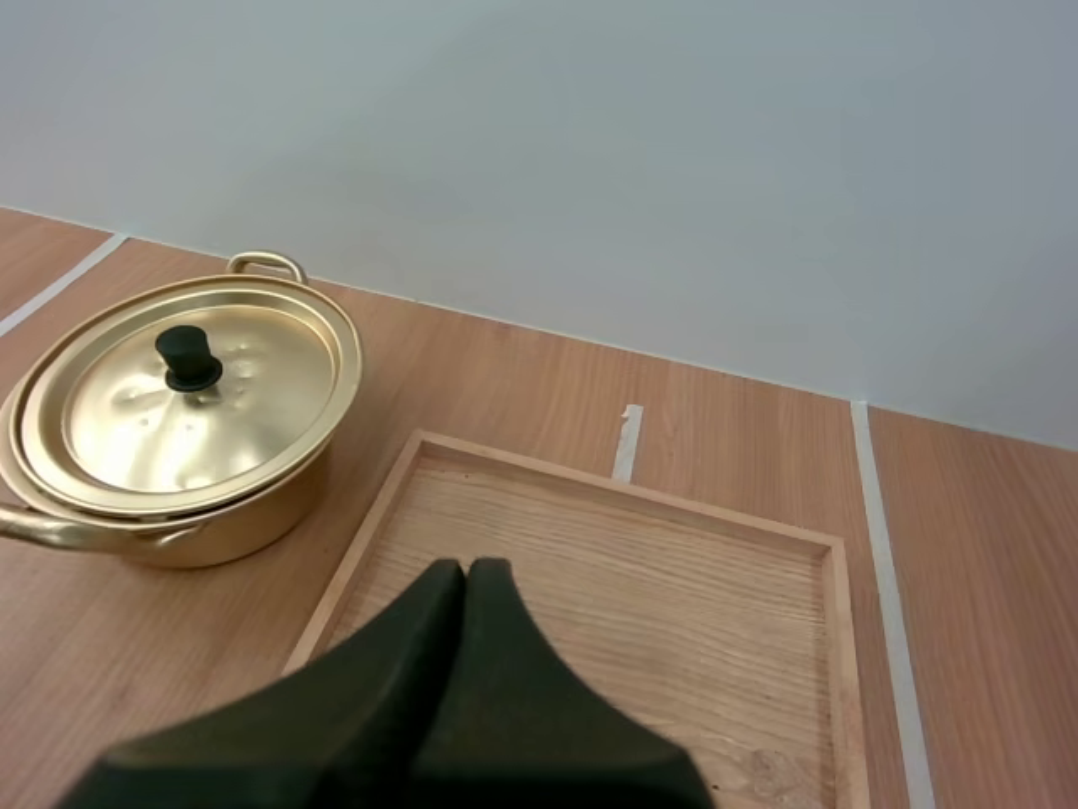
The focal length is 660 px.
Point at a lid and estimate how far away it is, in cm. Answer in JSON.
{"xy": [196, 391], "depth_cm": 32.7}
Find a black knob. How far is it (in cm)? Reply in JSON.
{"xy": [181, 346], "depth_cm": 31.7}
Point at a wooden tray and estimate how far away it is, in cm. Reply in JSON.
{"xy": [701, 616], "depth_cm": 34.7}
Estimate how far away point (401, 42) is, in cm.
38.9
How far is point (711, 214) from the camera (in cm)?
41.8
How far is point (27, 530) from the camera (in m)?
0.25
